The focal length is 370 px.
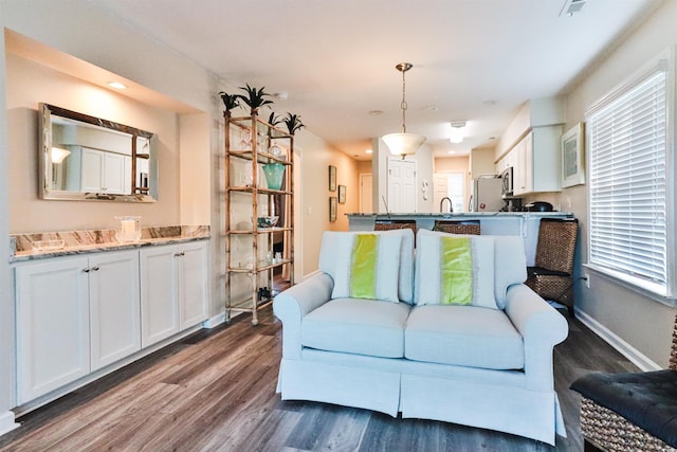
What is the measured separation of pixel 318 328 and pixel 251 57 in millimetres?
2420

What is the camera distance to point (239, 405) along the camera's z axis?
2078 millimetres

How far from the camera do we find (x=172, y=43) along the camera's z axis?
2943 millimetres

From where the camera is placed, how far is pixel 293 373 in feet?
6.75

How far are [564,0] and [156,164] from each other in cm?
332

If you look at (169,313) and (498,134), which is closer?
(169,313)

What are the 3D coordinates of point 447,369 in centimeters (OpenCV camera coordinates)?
(54, 71, 182)

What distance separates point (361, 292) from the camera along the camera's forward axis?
96.1 inches

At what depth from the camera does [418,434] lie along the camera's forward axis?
1793mm

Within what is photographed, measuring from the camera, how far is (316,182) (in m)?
6.27

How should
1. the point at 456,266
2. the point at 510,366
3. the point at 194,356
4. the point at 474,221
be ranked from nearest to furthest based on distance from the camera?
1. the point at 510,366
2. the point at 456,266
3. the point at 194,356
4. the point at 474,221

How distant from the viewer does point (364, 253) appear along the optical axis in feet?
8.26

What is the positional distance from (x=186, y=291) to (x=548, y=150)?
166 inches

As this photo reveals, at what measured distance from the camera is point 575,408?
6.58 ft

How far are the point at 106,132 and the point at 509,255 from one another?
3.03 meters

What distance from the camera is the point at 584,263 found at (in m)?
3.64

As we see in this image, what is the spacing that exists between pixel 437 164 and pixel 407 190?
221 centimetres

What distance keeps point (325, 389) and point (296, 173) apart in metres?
4.04

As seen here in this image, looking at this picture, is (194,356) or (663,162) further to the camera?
(194,356)

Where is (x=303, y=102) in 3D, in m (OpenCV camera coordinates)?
(-0.42, -1.48, 4.41)

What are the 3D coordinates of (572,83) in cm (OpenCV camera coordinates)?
(243, -148, 381)

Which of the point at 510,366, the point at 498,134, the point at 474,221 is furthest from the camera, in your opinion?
the point at 498,134

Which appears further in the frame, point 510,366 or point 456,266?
point 456,266
